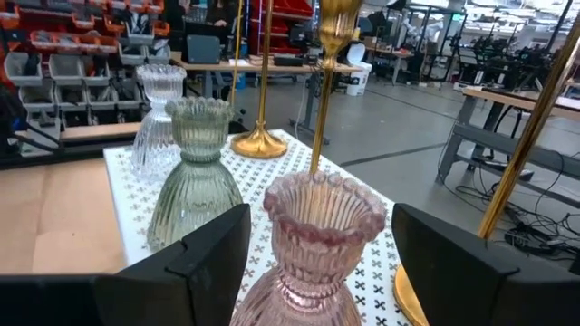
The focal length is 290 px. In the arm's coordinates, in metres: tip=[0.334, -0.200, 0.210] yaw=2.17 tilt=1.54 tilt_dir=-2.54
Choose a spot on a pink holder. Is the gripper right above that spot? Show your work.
Pink holder: at (322, 249)
Going straight down, the gripper lands at: (318, 226)
Offset right in the image ~ -0.001 m
Offset up in the image ~ -0.021 m
Image right, in the arm's axes = (cos(yaw), sin(yaw)) = (cos(2.17), sin(2.17)) = (-0.564, 0.826)
Image up, in the arm's axes = (-sin(yaw), cos(yaw)) = (-0.826, -0.564)
Move = offset right * image right + offset up * image up = -0.001 * (-0.564, 0.826) + (-0.021) * (-0.826, -0.564) = (0.018, 0.011) m
Target = tip + move = (0.334, -0.200) + (0.018, 0.011) = (0.352, -0.189) m
Distance to move = sqrt(0.018**2 + 0.011**2) = 0.021 m
Lined up (within 0.02 m)? 0.021 >= 0.02, so no
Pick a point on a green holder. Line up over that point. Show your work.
Green holder: at (192, 172)
Going straight down, the gripper lands at: (318, 226)
Offset right in the image ~ -0.069 m
Offset up in the image ~ 0.066 m
Image right, in the arm's axes = (cos(yaw), sin(yaw)) = (cos(2.17), sin(2.17)) = (-0.564, 0.826)
Image up, in the arm's axes = (-sin(yaw), cos(yaw)) = (-0.826, -0.564)
Move = offset right * image right + offset up * image up = -0.069 * (-0.564, 0.826) + 0.066 * (-0.826, -0.564) = (-0.016, -0.094) m
Target = tip + move = (0.334, -0.200) + (-0.016, -0.094) = (0.318, -0.294) m
Distance to move = sqrt((-0.016)**2 + (-0.094)**2) = 0.095 m
Lined up before the move (within 0.02 m)? 0.095 >= 0.02, so no
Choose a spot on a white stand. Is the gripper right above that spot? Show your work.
White stand: at (118, 167)
Going straight down, the gripper lands at: (318, 226)
Offset right in the image ~ -0.165 m
Offset up in the image ~ 0.152 m
Image right, in the arm's axes = (cos(yaw), sin(yaw)) = (cos(2.17), sin(2.17)) = (-0.564, 0.826)
Image up, in the arm's axes = (-sin(yaw), cos(yaw)) = (-0.826, -0.564)
Move = offset right * image right + offset up * image up = -0.165 * (-0.564, 0.826) + 0.152 * (-0.826, -0.564) = (-0.032, -0.222) m
Target = tip + move = (0.334, -0.200) + (-0.032, -0.222) = (0.302, -0.422) m
Distance to move = sqrt((-0.032)**2 + (-0.222)**2) = 0.224 m
Lined up (within 0.02 m)? 0.224 >= 0.02, so no
